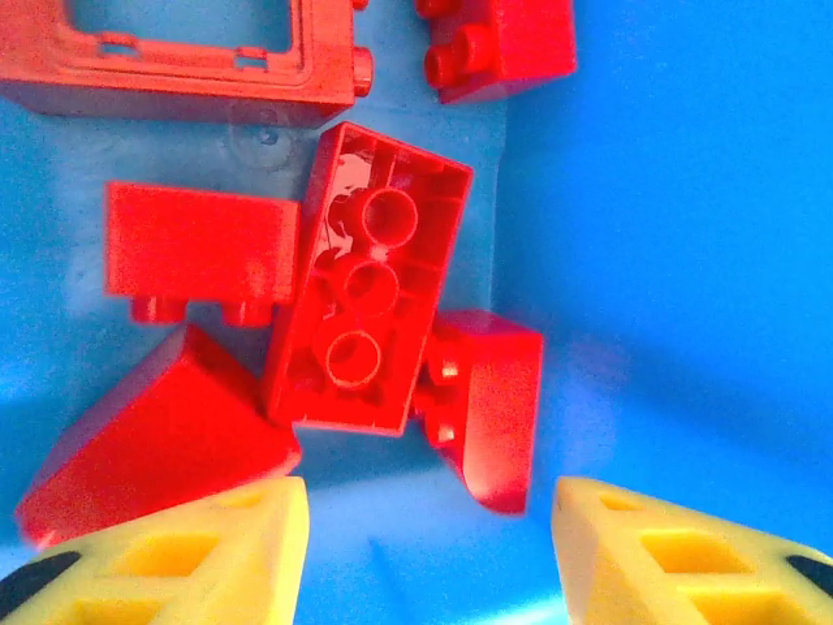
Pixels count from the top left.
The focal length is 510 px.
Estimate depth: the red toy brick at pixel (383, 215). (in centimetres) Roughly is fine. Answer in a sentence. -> Seen from the camera, the red toy brick at pixel (383, 215) lies at a depth of 11 centimeters.
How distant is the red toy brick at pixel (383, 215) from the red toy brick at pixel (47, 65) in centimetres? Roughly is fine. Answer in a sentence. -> The red toy brick at pixel (47, 65) and the red toy brick at pixel (383, 215) sit about 6 centimeters from each other.
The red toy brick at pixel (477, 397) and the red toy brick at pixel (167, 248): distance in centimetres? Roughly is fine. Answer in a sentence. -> The red toy brick at pixel (477, 397) and the red toy brick at pixel (167, 248) are 7 centimeters apart.
